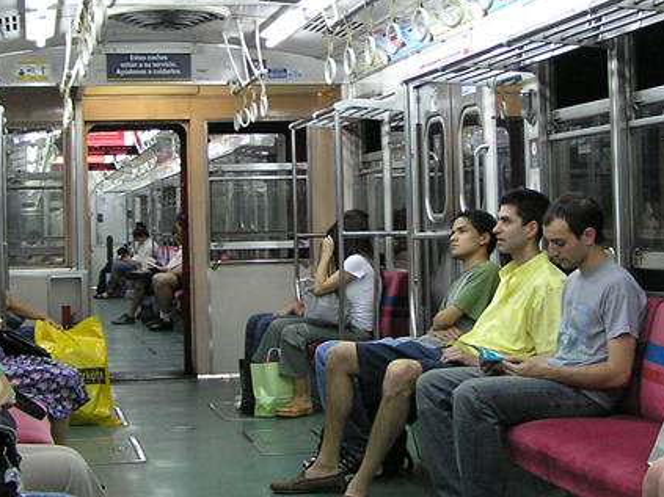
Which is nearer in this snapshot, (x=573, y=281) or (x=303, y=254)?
(x=573, y=281)

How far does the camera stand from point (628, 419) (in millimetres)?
4334

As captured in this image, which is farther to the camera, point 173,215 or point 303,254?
point 173,215

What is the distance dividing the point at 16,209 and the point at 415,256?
3.78 m

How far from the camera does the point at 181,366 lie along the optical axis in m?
10.5

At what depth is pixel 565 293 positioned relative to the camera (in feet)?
14.9

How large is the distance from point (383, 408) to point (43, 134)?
5.20 metres

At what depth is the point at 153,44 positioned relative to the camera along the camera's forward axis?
936 centimetres

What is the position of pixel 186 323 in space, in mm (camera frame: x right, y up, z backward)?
(-1206, -622, -9710)

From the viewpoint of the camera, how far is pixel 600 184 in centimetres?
523

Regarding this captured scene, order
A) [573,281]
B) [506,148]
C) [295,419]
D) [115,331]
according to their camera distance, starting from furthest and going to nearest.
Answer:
[115,331] > [295,419] > [506,148] > [573,281]

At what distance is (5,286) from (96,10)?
2.20 m

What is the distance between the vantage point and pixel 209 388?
8953mm

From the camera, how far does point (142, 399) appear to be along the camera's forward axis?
8.48 m

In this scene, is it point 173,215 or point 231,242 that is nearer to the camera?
point 231,242

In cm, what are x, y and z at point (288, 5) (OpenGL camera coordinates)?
(-30, 166, -797)

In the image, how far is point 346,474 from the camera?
5.56 metres

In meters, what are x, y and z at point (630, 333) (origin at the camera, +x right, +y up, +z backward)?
(1.09, -0.31, -4.28)

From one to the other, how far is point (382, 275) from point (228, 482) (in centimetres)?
247

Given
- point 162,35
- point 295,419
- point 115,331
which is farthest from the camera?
point 115,331

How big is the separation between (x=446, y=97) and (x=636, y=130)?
6.13 ft

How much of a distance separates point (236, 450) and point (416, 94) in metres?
2.20

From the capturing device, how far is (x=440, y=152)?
6.84m
